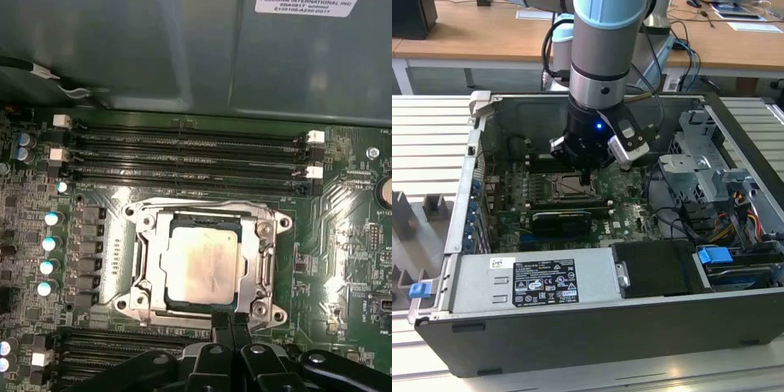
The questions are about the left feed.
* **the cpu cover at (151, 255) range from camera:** 0.20 m
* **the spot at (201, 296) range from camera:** 0.19 m
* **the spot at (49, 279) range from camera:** 0.20 m
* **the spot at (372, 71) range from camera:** 0.14 m
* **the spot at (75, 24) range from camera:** 0.13 m
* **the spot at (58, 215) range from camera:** 0.20 m
